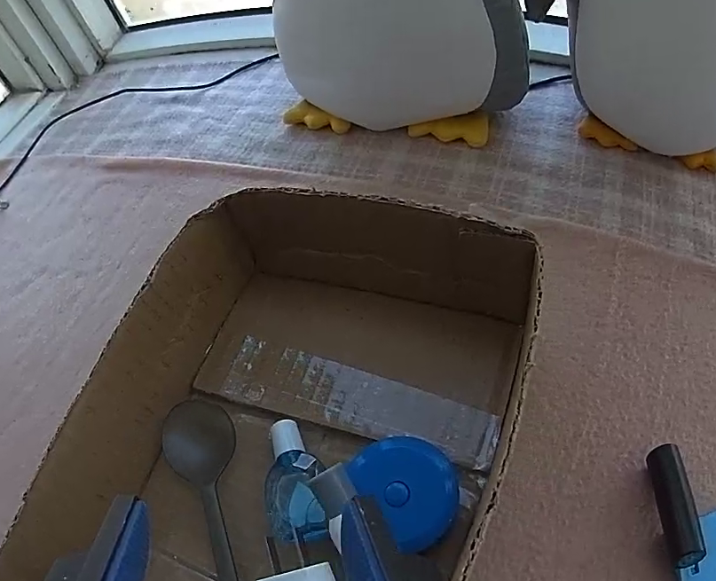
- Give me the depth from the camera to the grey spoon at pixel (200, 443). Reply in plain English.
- Around 0.24 meters.
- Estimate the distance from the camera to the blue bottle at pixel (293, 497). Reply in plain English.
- 0.21 meters or so.
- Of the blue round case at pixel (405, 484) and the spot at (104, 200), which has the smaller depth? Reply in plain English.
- Looks like the blue round case at pixel (405, 484).
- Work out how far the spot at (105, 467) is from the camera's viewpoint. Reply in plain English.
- It's roughly 0.22 meters from the lens.
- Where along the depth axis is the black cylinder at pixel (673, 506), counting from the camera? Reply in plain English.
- The camera is 0.18 meters from the black cylinder at pixel (673, 506).
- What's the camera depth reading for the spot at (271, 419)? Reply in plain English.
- 0.25 meters.
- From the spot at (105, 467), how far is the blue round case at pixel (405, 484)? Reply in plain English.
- My estimate is 0.14 meters.
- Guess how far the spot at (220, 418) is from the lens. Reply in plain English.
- Looks like 0.25 meters.
